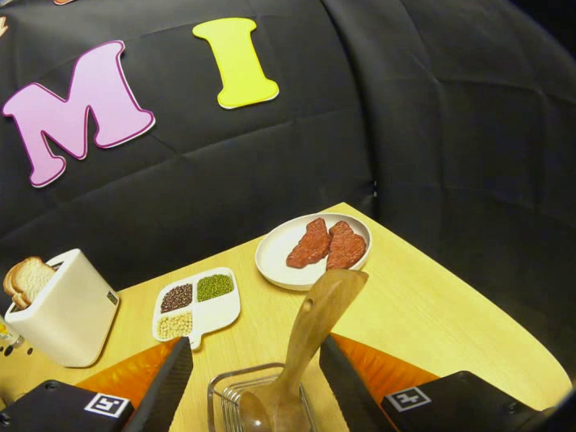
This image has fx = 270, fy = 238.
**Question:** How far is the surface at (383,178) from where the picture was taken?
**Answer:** 82.2 cm

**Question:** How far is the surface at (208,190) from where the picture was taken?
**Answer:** 60.1 cm

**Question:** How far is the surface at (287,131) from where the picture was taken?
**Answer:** 64.6 cm

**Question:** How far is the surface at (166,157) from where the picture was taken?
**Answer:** 53.3 cm

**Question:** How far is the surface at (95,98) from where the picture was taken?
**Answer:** 40.8 cm

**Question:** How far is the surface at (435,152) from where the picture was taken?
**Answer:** 66.9 cm

